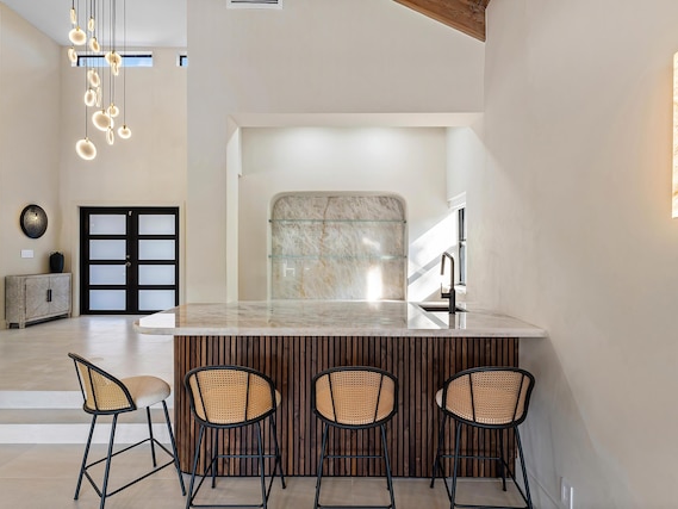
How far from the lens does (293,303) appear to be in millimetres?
3483

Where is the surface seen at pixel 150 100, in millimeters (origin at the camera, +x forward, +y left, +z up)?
(7537, 3226, 2634)

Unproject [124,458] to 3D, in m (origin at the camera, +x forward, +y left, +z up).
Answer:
(2.98, 1.45, -1.38)

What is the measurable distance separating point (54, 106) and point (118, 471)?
686cm

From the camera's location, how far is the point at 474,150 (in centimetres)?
381

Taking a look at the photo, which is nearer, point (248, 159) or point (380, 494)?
point (380, 494)

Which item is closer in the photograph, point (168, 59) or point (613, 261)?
point (613, 261)

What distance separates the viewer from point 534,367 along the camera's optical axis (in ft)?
8.18

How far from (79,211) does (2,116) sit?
6.14 ft

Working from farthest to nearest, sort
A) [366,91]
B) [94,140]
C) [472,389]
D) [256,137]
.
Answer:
[94,140], [256,137], [366,91], [472,389]

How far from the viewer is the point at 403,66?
3309 mm

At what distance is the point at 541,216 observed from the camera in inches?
93.1

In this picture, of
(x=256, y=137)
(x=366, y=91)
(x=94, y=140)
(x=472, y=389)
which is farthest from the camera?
(x=94, y=140)

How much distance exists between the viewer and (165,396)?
2.57m

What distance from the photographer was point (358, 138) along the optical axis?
533cm

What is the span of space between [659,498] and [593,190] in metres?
1.18

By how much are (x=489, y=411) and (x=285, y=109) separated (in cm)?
249

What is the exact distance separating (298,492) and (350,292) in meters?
3.14

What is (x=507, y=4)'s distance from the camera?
283 cm

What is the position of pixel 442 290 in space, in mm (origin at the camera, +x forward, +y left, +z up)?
(4973, -1176, -405)

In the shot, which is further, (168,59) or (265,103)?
(168,59)

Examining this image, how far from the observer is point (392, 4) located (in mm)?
3306

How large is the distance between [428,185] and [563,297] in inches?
133
